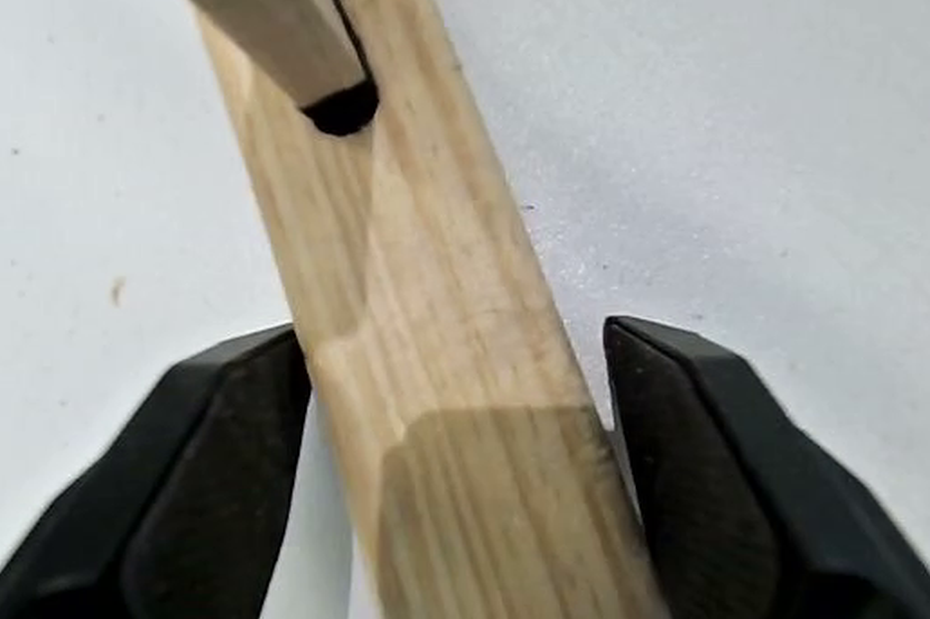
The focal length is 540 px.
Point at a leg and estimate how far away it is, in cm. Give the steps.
Location: (439, 376)
Opposite edges: (306, 356), (546, 282)
Span in pixels = sqrt((546 - 306)^2 + (356 - 282)^2) = 251 px
Real span ≈ 4.1 cm
Distance = focal length * real span / span in pixels = 540 * 4.1 / 251 = 8.8 cm
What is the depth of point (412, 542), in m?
0.082
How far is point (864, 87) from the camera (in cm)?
11.0
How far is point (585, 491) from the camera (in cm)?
8.1
